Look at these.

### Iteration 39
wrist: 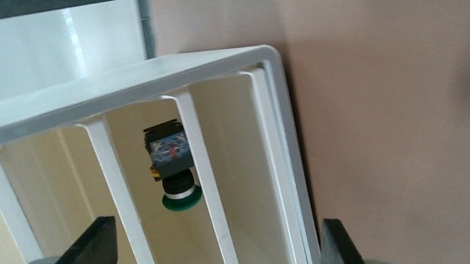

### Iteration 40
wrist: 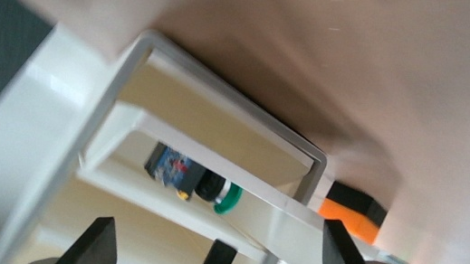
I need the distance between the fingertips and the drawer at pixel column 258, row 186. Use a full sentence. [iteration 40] The distance from the fingertips to the drawer at pixel column 258, row 186 is 145 millimetres.
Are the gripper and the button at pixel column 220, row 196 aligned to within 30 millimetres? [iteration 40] No.
